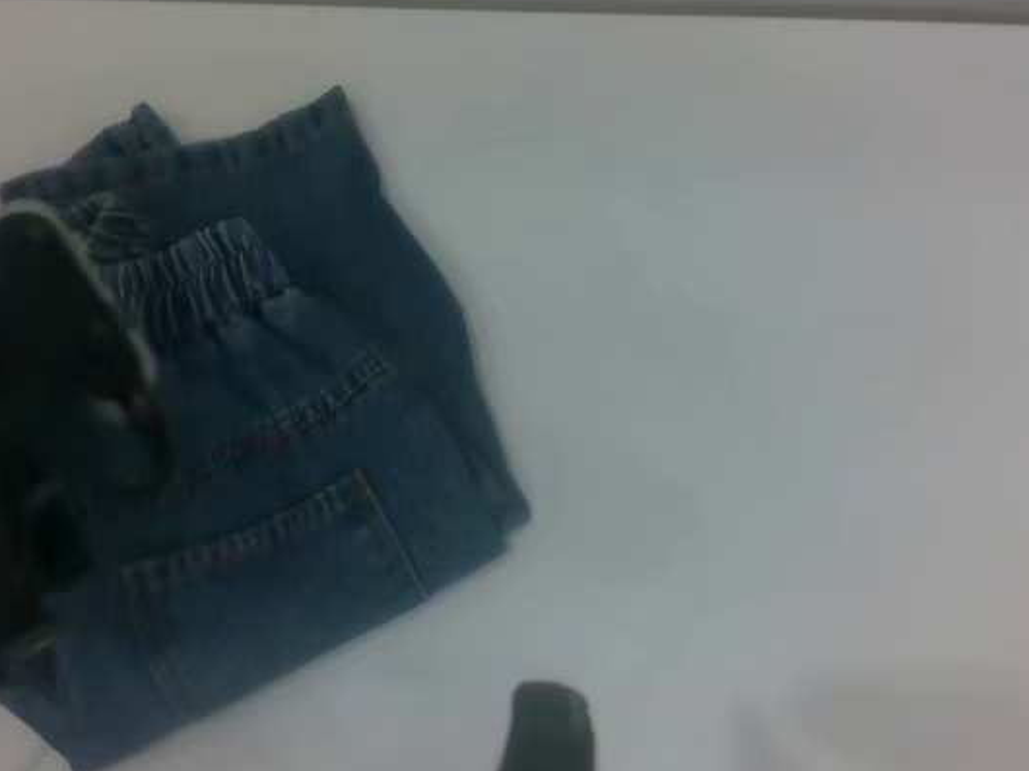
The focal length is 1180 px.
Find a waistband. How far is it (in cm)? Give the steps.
Pixel: (65, 183)
Edge pixels: (39, 199), (349, 112)
Size in pixels = √((349 - 39)² + (199 - 112)²) = 322 px
Physical size ≈ 16.7 cm
Depth = focal length · physical size / size in pixels = 1180 · 16.7 / 322 = 61.2 cm
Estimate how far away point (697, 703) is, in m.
0.519
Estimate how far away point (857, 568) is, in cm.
52.1
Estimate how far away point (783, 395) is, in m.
0.547
